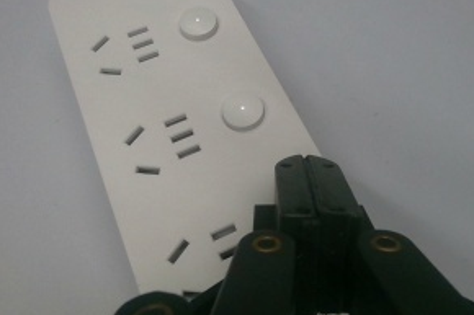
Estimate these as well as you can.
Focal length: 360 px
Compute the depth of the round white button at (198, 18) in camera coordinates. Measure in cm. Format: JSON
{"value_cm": 14}

